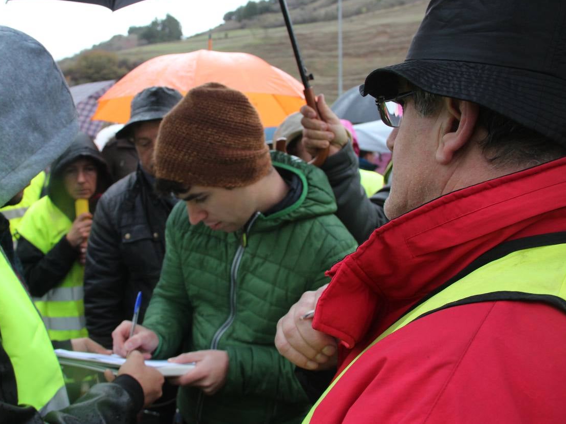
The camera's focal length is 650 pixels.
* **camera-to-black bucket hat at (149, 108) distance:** 2.64 m
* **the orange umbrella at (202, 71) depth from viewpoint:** 3.03 m
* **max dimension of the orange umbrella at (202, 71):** 0.94 m
